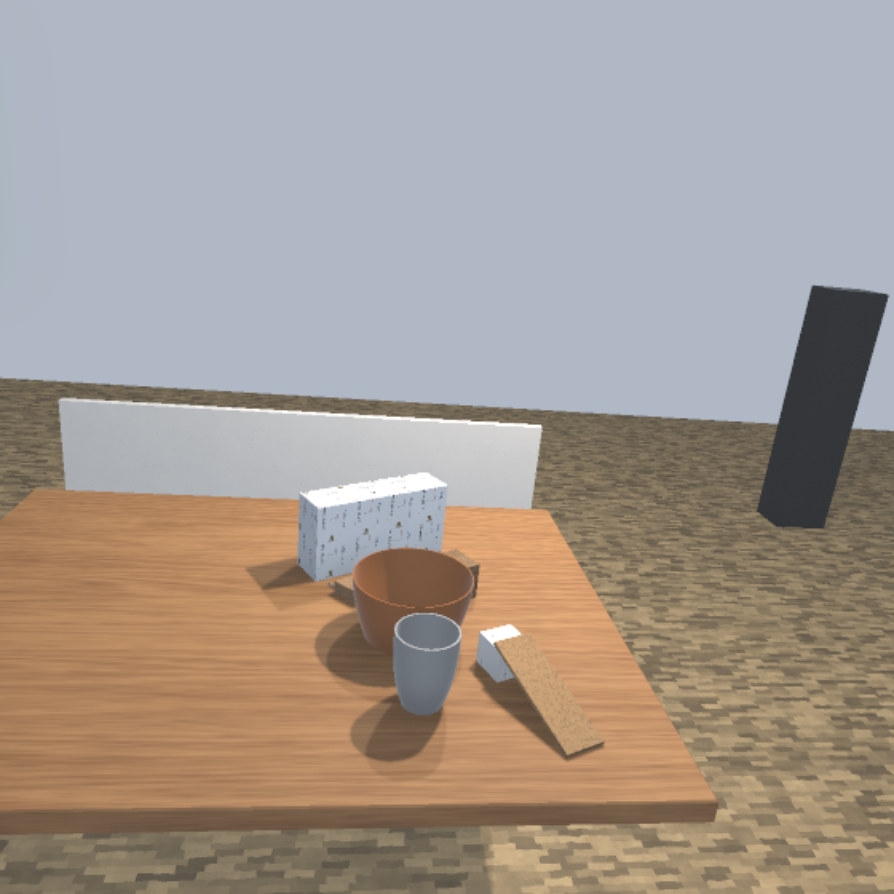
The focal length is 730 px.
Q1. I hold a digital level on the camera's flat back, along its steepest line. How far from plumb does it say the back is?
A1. 18 degrees.

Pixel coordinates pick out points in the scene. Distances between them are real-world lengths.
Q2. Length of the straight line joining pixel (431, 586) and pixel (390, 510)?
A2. 6 in.

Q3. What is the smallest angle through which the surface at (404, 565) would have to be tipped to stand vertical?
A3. 9 degrees.

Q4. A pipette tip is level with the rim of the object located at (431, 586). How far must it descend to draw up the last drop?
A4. 3 in.

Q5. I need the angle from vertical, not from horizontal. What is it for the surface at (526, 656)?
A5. 73 degrees.

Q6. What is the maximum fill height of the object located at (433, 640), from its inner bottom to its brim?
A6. 4 in.

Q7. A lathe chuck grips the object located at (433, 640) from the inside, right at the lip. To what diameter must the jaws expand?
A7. 3 in.

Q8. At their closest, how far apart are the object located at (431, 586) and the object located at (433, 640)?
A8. 1 in.

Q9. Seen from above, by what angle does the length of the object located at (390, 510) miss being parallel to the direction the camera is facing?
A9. 53 degrees.

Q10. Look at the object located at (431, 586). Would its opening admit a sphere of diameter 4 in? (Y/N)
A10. Y.

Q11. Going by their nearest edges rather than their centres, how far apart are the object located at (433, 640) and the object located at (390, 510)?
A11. 11 in.

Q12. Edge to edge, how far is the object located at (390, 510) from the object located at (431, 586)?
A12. 4 in.

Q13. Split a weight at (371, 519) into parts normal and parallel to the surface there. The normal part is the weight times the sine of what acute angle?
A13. 0 degrees.

